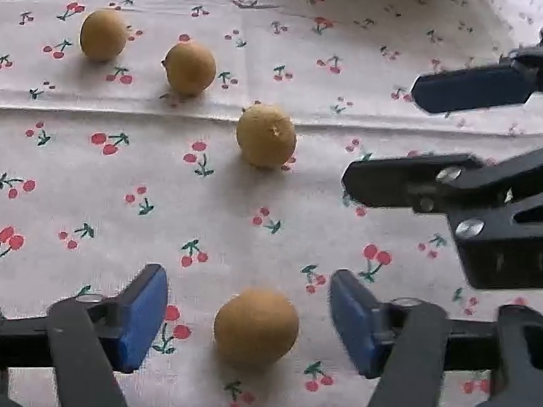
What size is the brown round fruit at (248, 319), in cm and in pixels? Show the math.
Physical size ≈ 2.6 cm
Endpoints: (232, 298), (278, 359)
Size in the image = √((278 - 232)² + (359 - 298)²) = 76 px
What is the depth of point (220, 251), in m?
0.195
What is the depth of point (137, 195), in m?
0.206
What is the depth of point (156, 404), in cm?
15.5
